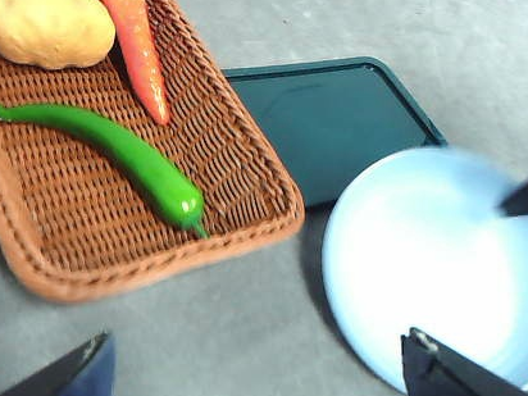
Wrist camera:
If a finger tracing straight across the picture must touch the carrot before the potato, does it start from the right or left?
right

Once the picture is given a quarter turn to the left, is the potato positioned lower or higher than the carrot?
lower

